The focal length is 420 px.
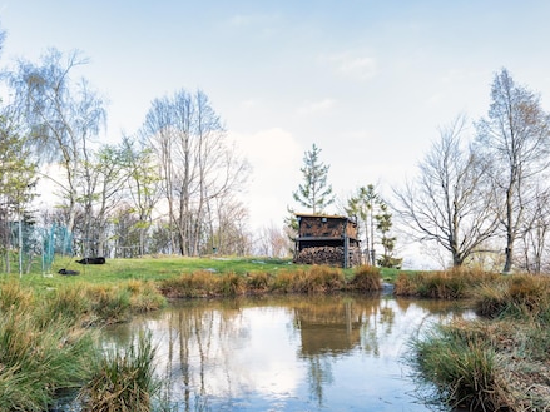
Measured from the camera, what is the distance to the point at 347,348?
268 inches

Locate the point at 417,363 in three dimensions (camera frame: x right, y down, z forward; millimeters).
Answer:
(2011, 2226, 5705)

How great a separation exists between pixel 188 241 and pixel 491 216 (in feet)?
78.4

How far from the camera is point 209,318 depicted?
9.87m

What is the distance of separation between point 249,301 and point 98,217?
1834cm

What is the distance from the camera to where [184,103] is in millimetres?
29956

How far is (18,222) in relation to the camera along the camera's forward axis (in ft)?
50.4

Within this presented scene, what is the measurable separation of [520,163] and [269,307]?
55.8ft

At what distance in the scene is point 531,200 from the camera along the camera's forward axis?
21.8 metres

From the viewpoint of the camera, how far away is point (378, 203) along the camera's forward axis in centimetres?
3442

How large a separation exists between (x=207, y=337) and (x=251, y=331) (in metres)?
1.06

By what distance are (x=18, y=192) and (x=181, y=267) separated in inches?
283

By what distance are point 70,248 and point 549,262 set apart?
26785 millimetres

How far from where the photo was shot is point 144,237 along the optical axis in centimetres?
3686

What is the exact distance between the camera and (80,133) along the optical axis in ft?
81.5

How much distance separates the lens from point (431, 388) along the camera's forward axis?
15.4 ft

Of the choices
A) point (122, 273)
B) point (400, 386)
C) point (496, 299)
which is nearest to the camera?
point (400, 386)

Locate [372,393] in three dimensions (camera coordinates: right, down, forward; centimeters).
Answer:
(112, 215, 462)

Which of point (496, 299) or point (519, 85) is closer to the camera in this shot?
point (496, 299)

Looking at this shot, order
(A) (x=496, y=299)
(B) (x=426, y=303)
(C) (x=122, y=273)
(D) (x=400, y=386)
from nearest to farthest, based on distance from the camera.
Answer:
(D) (x=400, y=386) → (A) (x=496, y=299) → (B) (x=426, y=303) → (C) (x=122, y=273)

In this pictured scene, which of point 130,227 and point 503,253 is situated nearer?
point 503,253

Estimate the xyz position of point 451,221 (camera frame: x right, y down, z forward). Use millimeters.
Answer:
(10472, 918, 24423)

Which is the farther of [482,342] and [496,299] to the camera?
[496,299]
